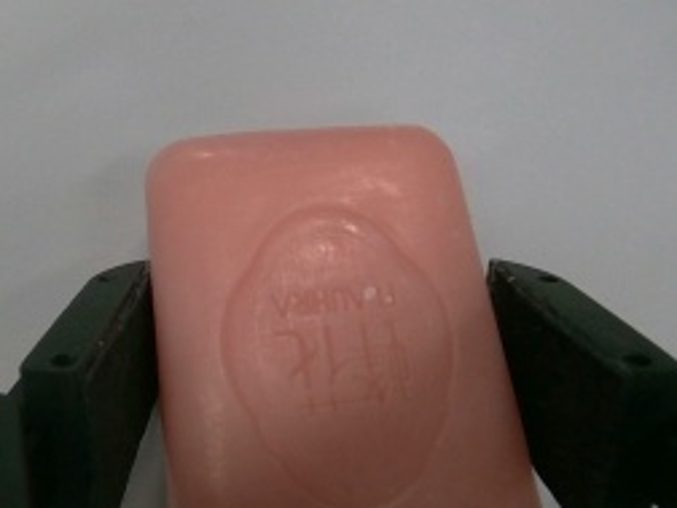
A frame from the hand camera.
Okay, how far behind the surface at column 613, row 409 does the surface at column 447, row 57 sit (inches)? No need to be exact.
Approx. 3 inches.
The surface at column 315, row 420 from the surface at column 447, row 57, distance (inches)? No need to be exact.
Approx. 4 inches.
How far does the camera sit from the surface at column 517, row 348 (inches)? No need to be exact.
Approx. 4 inches.
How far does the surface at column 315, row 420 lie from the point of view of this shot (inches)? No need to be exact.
Approx. 3 inches.
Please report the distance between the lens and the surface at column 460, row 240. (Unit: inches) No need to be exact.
Approx. 4 inches.
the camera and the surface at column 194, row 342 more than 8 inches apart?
No.
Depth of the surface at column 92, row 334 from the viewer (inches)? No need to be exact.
Approx. 3 inches.
